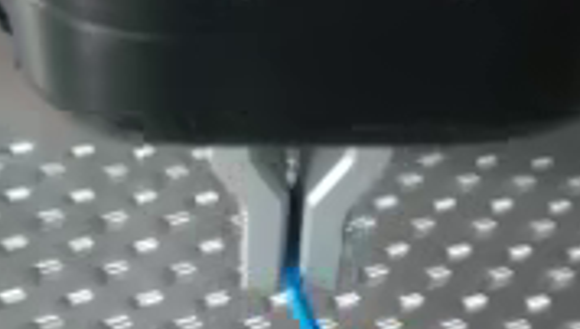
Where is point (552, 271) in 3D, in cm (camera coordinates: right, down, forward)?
(8.3, 3.5, 32.1)

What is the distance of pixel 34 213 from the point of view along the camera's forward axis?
30.1cm

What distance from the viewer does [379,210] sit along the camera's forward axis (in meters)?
0.326

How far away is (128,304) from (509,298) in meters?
0.118

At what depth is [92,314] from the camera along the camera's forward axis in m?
0.281

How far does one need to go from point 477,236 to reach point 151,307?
0.367 feet

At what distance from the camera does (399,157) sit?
344 millimetres

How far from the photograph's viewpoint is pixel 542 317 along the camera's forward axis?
0.307 metres

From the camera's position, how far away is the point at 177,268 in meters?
0.295

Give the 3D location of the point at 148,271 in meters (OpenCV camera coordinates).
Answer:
(-0.043, 0.032, 0.295)

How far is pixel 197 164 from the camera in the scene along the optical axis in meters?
0.326

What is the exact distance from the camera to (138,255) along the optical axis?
11.72 inches

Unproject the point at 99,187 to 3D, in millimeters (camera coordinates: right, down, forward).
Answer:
(-61, 7, 313)

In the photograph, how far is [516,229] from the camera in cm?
33.1
